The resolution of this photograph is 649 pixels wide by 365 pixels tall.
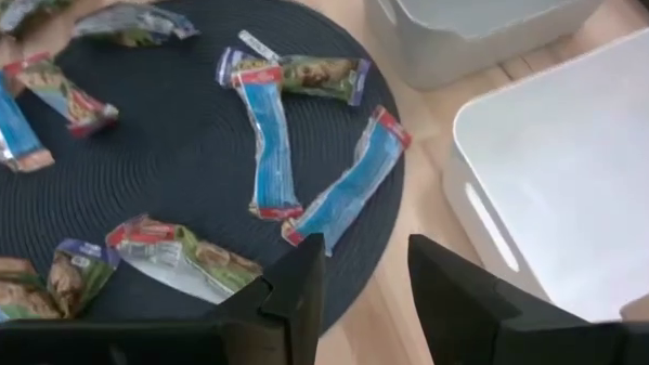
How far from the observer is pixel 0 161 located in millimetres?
324

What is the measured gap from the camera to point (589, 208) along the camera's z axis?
0.828ft

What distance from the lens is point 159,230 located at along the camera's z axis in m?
0.262

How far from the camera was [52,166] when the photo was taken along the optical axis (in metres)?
0.317

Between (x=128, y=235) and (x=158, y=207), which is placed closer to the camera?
(x=128, y=235)

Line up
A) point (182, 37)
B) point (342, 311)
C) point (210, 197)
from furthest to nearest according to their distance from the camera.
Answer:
point (182, 37) → point (210, 197) → point (342, 311)

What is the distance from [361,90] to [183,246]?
187 mm

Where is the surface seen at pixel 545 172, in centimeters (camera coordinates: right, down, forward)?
(17.2, -0.8, 26.6)

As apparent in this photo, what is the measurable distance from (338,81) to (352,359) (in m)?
0.213

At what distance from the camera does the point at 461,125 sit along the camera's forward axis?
0.709ft

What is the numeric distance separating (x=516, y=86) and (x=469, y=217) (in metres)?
0.089

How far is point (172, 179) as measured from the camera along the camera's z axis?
0.982ft

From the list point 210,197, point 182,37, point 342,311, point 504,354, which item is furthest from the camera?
point 182,37

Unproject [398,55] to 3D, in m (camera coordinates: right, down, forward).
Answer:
(0.064, -0.110, 0.303)

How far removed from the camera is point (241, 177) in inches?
11.54

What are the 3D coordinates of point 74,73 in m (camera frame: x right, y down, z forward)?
(-0.250, -0.109, 0.355)

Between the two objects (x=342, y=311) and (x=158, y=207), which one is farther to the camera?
(x=158, y=207)

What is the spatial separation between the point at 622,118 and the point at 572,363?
0.321m

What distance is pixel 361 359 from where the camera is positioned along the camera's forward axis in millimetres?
238

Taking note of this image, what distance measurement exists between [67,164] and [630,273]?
0.456 meters

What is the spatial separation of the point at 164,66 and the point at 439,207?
0.948 feet

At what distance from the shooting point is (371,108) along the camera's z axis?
0.994ft

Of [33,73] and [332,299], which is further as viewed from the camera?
[33,73]
